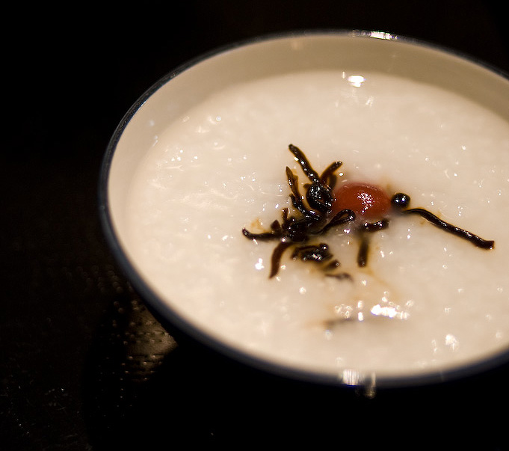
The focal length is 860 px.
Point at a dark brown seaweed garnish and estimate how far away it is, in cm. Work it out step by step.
Pixel: (336, 214)
Opposite edges: (242, 229), (491, 241)
Apparent size = √((491 - 242)² + (241 - 229)²) = 249 px
Real size ≈ 5.6 cm
Distance = focal length × real size / apparent size = 860 × 5.6 / 249 = 19.3 cm
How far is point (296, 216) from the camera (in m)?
0.193
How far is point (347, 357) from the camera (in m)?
0.164
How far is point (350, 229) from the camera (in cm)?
18.9
